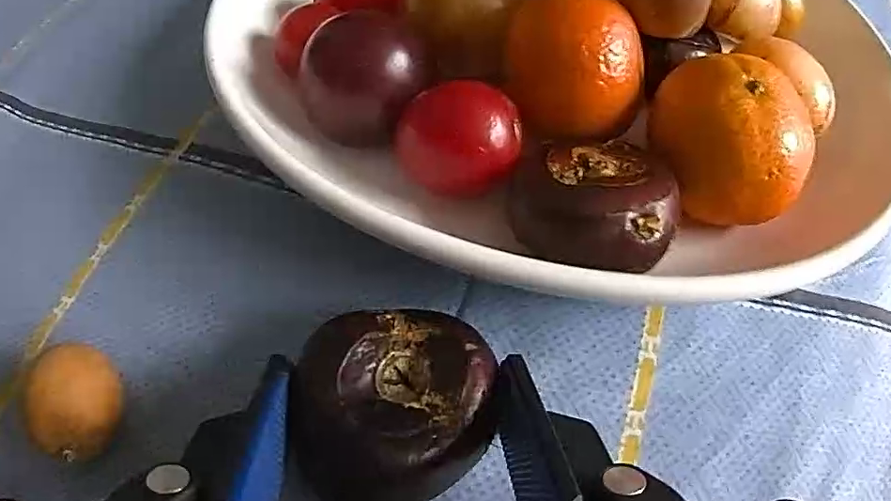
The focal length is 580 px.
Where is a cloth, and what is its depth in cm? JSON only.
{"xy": [53, 180], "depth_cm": 18.7}
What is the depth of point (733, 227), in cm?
13.9
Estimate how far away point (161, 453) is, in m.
0.124
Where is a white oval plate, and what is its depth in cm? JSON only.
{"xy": [862, 180], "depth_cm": 13.0}
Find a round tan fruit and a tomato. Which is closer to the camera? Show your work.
Round tan fruit: pixel (74, 387), depth ≈ 11.5 cm
Tomato: pixel (460, 129), depth ≈ 13.7 cm
Compare the depths: 11.5 < 13.7
Closer: round tan fruit
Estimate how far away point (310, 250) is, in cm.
16.0
